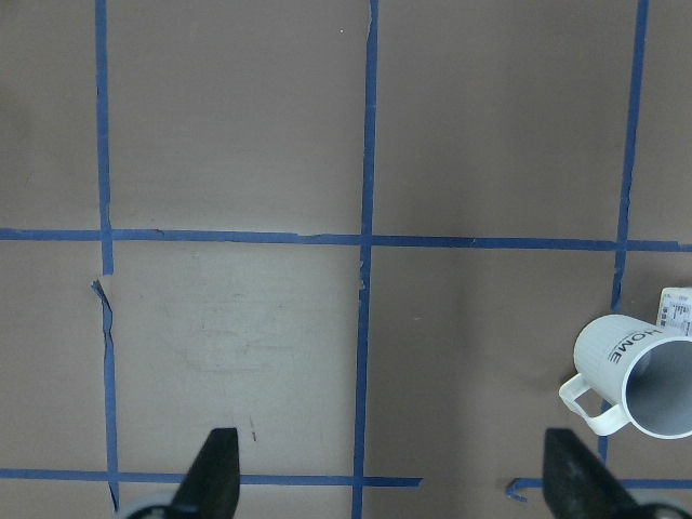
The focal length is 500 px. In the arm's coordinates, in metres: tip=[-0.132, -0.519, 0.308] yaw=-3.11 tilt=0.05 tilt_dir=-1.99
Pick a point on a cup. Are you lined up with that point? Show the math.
Cup: pixel (656, 394)
Spot straight below the gripper: (357, 299)
Offset right in the picture: about 0.265 m
Offset up in the picture: about -0.086 m
Picture right, in the arm's axes = (cos(yaw), sin(yaw)) = (cos(-3.11), sin(-3.11)) = (-1.000, -0.032)
Picture up, in the arm's axes = (-sin(yaw), cos(yaw)) = (0.032, -1.000)
Move = offset right * picture right + offset up * picture up = 0.265 * (-1.000, -0.032) + (-0.086) * (0.032, -1.000) = (-0.268, 0.078) m
Target = tip + move = (-0.132, -0.519) + (-0.268, 0.078) = (-0.400, -0.441) m
Length of the move = sqrt((-0.268)^2 + 0.078^2) = 0.279 m
Lined up (within 0.02 m)? 0.279 >= 0.02, so no
